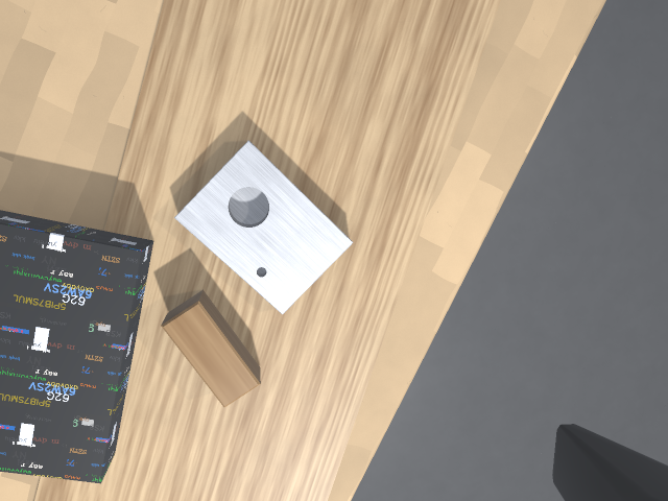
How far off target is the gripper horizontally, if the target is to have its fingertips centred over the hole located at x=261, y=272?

0.038 m

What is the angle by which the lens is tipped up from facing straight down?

13 degrees

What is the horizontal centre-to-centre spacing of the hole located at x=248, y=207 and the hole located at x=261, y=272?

0.048 m

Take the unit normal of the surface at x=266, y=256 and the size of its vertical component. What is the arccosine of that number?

0 degrees

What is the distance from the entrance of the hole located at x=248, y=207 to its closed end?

0.016 m

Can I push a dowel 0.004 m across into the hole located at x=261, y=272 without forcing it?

yes

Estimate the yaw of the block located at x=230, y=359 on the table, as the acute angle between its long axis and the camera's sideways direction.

58 degrees

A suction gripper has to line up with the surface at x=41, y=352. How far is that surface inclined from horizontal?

0 degrees

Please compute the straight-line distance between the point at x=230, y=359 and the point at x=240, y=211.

0.107 m

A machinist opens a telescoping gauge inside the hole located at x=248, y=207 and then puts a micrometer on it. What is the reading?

0.029 m

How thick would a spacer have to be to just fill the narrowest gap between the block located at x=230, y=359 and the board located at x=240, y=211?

0.029 m

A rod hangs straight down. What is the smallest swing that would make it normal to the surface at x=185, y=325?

0 degrees

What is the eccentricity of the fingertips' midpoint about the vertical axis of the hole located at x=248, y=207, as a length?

0.011 m

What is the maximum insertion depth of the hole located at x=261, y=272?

0.009 m

